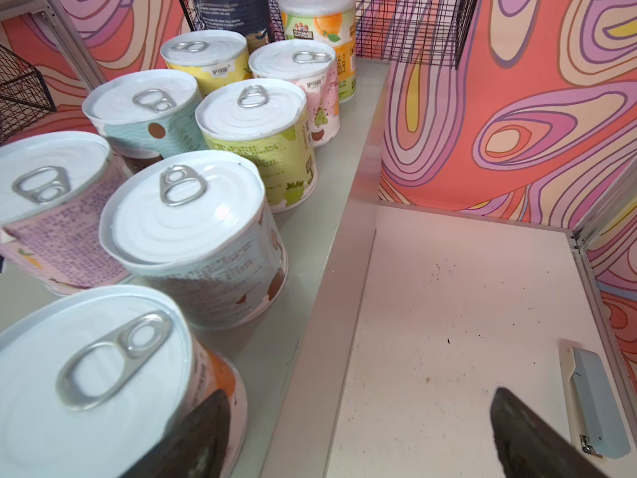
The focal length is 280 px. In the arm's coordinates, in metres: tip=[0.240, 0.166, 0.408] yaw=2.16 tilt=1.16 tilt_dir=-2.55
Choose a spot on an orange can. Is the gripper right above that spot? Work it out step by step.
Orange can: pixel (83, 385)
Where the gripper would land: (358, 469)
Error right in the image ≈ -0.085 m
Error up in the image ≈ 0.004 m
Image right, in the arm's axes = (cos(yaw), sin(yaw)) = (cos(2.16), sin(2.16)) = (-0.556, 0.831)
Image up, in the arm's axes = (-sin(yaw), cos(yaw)) = (-0.831, -0.556)
Move = error right × image right + error up × image up = -0.085 × (-0.556, 0.831) + 0.004 × (-0.831, -0.556) = (0.044, -0.073) m
New position = tip + move = (0.240, 0.166) + (0.044, -0.073) = (0.284, 0.093) m
Distance to move = √(0.044² + (-0.073)²) = 0.085 m
Lined up (within 0.02 m)? 0.085 ≥ 0.02, so no
